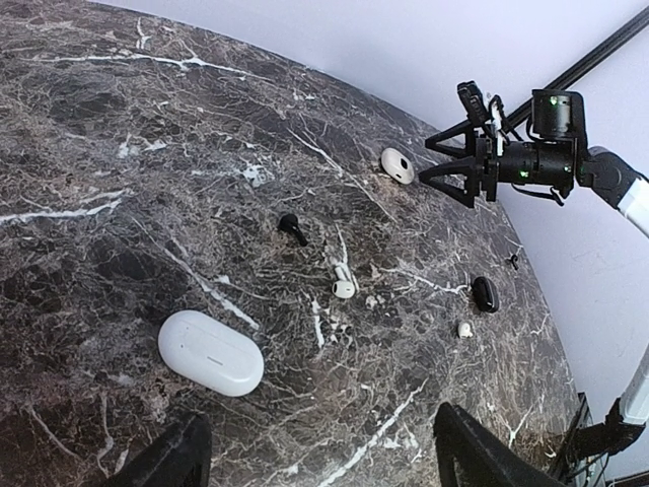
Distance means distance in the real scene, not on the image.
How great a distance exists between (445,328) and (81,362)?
0.356 m

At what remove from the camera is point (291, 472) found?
0.195 meters

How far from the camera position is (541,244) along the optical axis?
0.765 meters

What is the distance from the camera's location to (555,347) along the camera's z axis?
0.599 metres

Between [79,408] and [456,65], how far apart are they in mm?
769

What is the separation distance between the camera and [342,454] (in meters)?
0.223

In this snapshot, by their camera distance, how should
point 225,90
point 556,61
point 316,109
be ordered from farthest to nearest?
1. point 556,61
2. point 316,109
3. point 225,90

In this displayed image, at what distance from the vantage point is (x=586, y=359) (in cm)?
64.2

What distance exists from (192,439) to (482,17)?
71.3 cm

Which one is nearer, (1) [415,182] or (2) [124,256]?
(2) [124,256]

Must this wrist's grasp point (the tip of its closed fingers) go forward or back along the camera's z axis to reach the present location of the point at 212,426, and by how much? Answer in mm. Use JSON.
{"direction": "forward", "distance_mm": 91}

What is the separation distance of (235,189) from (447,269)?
0.977ft

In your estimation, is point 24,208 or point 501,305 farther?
point 501,305

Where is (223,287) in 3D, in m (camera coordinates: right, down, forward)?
(-0.064, 0.030, 0.235)

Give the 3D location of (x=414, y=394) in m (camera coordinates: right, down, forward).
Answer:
(0.091, 0.138, 0.295)

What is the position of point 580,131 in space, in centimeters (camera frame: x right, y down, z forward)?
(32.5, -14.0, 32.7)

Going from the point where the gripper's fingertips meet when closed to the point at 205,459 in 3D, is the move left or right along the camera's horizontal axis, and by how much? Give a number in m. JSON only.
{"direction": "left", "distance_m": 0.034}

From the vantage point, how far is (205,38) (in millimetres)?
369

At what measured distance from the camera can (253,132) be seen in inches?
13.14

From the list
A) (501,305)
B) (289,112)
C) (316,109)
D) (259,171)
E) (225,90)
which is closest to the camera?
(259,171)

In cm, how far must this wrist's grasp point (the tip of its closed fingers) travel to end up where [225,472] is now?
12.7

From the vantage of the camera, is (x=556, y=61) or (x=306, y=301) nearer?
(x=306, y=301)

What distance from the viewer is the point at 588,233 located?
665mm

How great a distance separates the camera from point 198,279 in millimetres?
226

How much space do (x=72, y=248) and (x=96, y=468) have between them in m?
0.130

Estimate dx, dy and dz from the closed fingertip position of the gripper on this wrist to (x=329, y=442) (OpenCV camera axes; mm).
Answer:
(7, 87, 130)

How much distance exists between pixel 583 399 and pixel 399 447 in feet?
2.309
